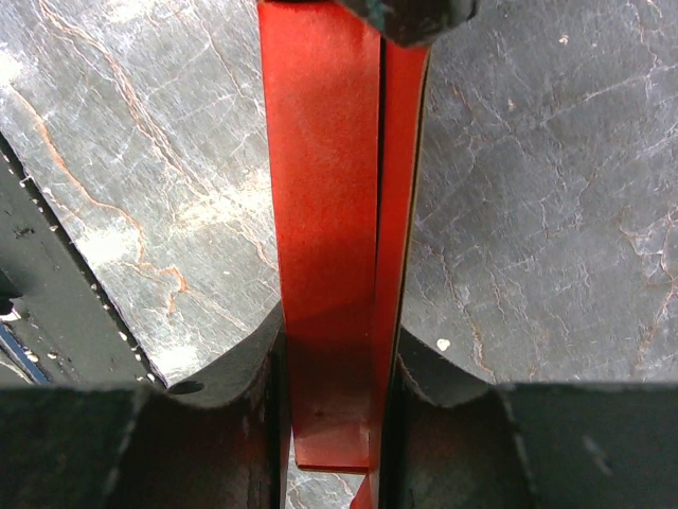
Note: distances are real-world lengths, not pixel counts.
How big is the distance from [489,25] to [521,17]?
11 mm

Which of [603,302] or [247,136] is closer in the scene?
[247,136]

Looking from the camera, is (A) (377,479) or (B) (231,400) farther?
(A) (377,479)

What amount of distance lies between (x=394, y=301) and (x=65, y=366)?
8.35 inches

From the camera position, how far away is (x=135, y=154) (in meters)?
0.170

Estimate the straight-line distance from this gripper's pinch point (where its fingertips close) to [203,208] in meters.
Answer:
0.073

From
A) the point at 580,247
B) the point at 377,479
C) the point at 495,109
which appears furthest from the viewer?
the point at 580,247

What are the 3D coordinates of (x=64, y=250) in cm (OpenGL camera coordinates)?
(-12.7, 0.2, -19.1)

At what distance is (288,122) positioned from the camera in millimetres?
80

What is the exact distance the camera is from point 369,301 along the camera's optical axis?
0.325 feet

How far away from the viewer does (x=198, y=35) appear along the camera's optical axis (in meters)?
0.149

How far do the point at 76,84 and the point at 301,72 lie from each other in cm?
13.0

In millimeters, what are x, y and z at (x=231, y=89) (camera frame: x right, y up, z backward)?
(-40, 63, -157)

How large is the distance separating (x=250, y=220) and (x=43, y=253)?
10.2cm

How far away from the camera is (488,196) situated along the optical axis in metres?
0.170

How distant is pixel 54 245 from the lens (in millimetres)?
190

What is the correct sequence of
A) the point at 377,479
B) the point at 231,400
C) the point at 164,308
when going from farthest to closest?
the point at 164,308, the point at 377,479, the point at 231,400

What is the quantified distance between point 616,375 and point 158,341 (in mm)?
234

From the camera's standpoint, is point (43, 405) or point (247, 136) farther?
point (247, 136)

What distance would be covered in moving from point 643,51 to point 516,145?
0.165 feet

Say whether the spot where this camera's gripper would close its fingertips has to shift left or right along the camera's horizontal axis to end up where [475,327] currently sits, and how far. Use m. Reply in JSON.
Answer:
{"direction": "right", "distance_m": 0.068}

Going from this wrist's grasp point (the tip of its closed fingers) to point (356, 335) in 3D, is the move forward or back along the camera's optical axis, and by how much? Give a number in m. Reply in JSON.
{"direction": "back", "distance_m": 0.045}

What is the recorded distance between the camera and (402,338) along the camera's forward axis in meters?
0.103

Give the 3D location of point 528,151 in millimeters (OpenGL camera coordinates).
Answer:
(75, 41, -161)

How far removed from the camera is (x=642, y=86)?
149mm

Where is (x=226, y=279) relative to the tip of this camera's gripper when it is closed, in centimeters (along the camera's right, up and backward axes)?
(-5.0, 0.7, -4.5)

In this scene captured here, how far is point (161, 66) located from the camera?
15.5 cm
